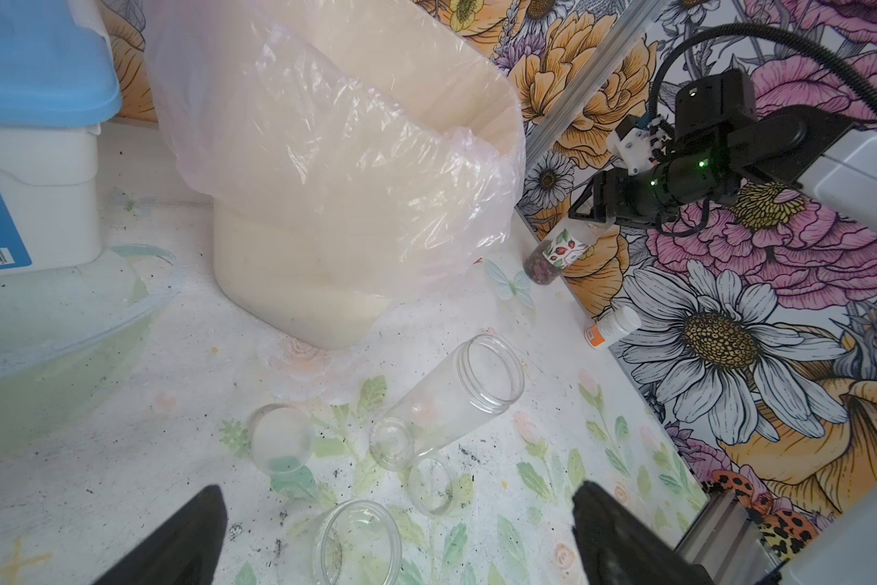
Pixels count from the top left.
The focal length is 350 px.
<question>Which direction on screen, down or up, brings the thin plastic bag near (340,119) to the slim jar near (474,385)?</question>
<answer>down</answer>
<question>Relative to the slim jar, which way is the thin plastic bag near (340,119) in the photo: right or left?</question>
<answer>left</answer>
